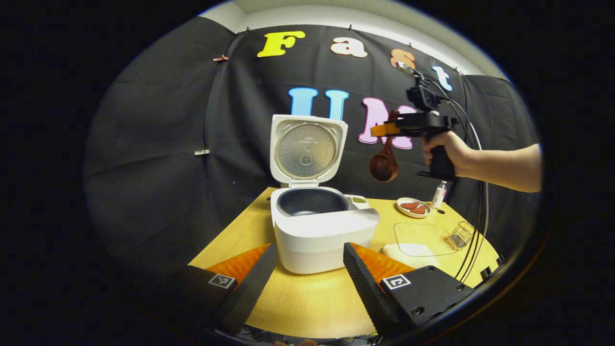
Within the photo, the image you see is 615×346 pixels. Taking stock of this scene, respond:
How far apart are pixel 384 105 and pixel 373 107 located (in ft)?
0.245

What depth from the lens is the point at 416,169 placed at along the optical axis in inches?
31.41

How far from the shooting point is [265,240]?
43.5 centimetres

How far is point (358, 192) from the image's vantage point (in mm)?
899

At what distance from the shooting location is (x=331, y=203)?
0.500 meters

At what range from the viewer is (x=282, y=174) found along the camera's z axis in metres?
0.492

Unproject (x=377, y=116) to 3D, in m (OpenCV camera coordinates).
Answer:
(0.393, -0.396, 0.757)

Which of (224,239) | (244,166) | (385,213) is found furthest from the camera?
(244,166)

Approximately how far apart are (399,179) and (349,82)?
72.5cm

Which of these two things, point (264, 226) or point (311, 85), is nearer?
point (264, 226)

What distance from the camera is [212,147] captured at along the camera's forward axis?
767 millimetres

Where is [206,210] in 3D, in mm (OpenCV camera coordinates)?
(-640, 233, 786)

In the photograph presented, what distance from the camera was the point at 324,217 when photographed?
28.9 cm

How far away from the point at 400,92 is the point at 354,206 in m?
0.860

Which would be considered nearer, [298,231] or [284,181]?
[298,231]

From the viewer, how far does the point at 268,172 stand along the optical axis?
890 mm

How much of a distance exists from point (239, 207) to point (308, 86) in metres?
0.945

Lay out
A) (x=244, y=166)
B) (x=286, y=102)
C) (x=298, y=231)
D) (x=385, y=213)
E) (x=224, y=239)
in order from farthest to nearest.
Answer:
(x=244, y=166)
(x=286, y=102)
(x=385, y=213)
(x=224, y=239)
(x=298, y=231)

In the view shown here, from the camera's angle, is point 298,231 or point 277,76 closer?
point 298,231

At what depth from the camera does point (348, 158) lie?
0.845 m

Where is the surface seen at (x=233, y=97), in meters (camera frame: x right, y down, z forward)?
(-0.445, -0.532, 0.712)

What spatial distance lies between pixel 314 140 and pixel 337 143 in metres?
0.079

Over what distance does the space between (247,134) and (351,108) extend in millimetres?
611
